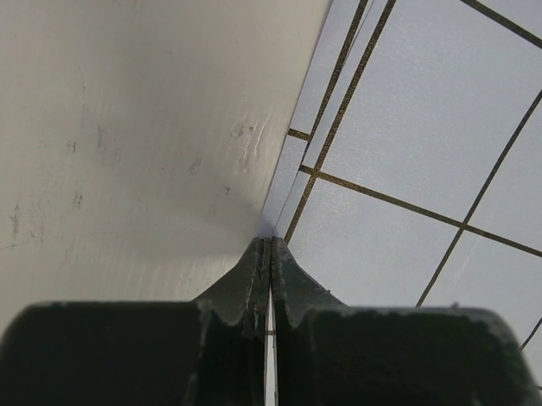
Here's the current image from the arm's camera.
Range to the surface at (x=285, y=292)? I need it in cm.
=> 8.5 centimetres
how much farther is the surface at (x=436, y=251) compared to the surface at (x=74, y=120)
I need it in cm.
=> 5.1 centimetres
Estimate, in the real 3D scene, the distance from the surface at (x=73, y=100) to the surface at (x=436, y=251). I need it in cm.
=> 17.8 centimetres
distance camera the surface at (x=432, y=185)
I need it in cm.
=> 16.1 centimetres
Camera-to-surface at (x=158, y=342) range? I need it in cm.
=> 3.1 centimetres
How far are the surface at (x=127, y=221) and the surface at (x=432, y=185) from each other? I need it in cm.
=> 13.9 centimetres
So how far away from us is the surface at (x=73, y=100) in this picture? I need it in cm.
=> 12.2 centimetres
